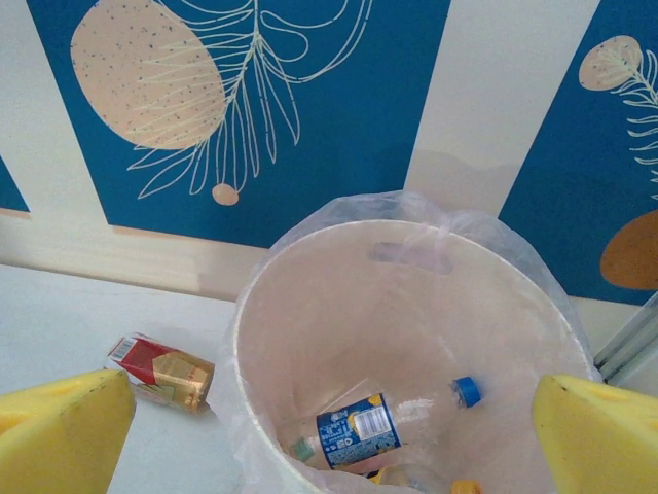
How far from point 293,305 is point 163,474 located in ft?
0.925

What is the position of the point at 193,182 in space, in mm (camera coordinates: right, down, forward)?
(-176, -85, 533)

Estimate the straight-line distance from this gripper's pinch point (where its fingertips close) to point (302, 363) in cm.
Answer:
39.3

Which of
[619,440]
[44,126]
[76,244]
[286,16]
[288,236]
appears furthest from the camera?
[76,244]

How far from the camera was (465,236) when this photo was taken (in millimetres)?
382

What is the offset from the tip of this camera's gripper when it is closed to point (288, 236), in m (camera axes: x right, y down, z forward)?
(-0.034, -0.043, 0.254)

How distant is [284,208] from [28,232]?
1.419 ft

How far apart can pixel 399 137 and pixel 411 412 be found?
296mm

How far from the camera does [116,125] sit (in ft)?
1.602

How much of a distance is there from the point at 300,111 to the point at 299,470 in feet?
1.159

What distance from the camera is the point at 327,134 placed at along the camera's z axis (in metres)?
0.460

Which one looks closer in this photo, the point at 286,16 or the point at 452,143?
the point at 286,16

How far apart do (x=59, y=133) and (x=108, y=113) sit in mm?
84

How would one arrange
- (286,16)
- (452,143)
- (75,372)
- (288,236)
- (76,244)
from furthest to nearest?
(76,244), (75,372), (452,143), (286,16), (288,236)

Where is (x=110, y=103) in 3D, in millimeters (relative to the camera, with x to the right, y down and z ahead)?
(-253, -168, 469)

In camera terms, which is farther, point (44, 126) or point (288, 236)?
point (44, 126)

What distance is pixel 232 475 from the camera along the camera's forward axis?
1.595 ft

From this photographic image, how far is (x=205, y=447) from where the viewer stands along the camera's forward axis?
508 millimetres

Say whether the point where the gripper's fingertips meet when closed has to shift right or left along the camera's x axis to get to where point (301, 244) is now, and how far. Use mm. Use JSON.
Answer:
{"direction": "left", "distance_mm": 24}

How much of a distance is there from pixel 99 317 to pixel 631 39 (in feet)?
2.462

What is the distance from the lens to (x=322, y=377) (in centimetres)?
51.7

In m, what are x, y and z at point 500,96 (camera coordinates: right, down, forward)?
(0.175, -0.152, 0.406)

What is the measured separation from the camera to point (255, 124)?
1.520 ft

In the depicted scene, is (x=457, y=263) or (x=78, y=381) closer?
(x=78, y=381)

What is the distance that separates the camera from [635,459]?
0.065 m

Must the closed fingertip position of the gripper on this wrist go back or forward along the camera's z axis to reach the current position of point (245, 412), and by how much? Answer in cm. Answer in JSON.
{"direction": "forward", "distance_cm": 15.3}

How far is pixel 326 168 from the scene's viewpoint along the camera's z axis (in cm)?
49.1
